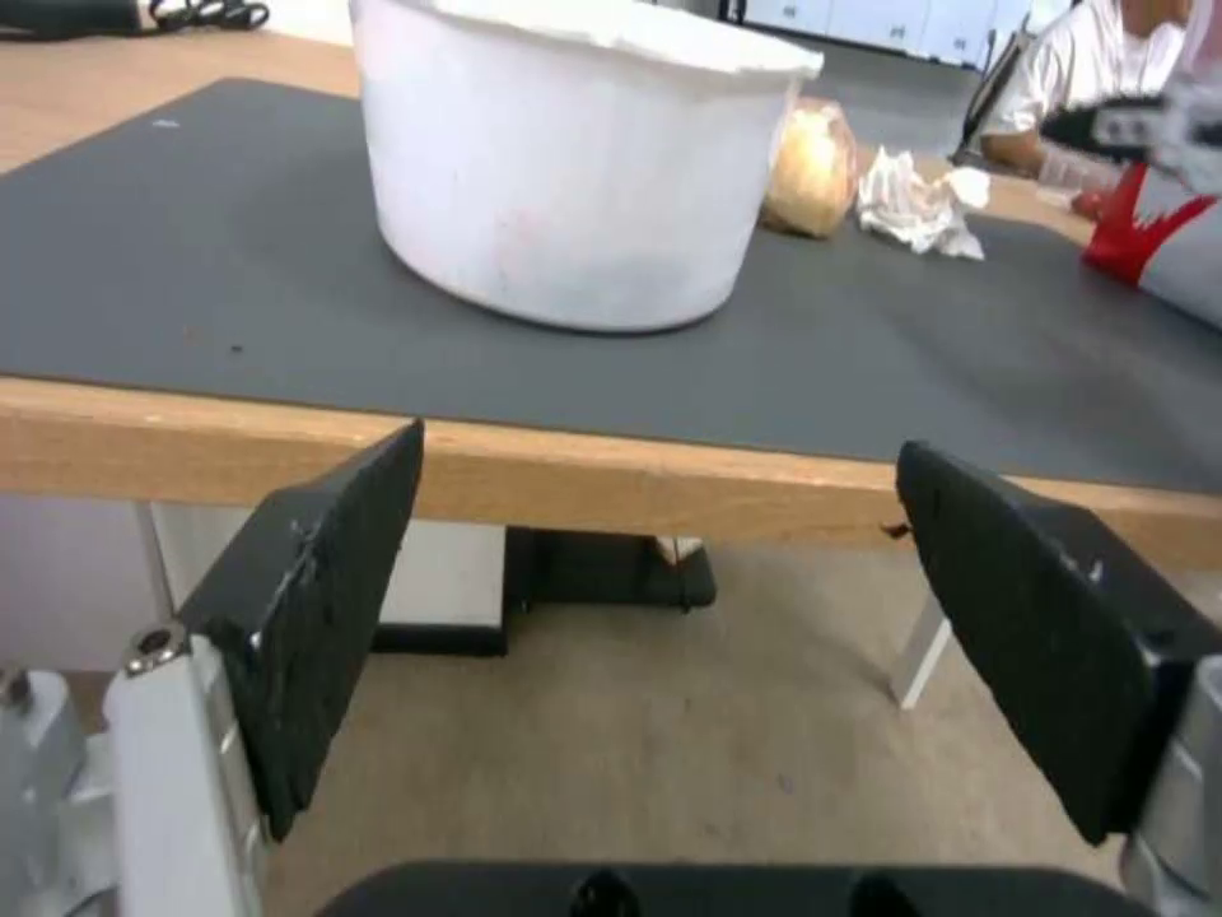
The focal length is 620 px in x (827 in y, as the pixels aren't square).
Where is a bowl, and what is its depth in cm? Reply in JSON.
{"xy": [573, 167], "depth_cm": 22.1}
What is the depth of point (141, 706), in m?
0.07
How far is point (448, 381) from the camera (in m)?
0.22
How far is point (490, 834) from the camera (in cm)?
92.2
